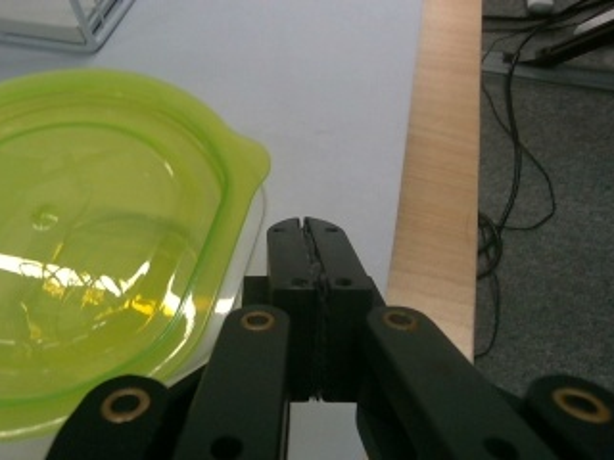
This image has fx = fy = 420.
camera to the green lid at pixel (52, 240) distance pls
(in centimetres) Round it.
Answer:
About 16 centimetres from the camera.
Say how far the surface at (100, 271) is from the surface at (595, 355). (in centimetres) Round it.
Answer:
I'd say 95 centimetres.
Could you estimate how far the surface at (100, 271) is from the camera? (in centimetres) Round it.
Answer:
About 15 centimetres from the camera.
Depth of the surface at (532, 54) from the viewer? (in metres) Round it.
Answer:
Looks like 1.24 metres.
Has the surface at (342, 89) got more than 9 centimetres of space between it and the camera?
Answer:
Yes
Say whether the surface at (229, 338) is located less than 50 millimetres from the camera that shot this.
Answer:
No
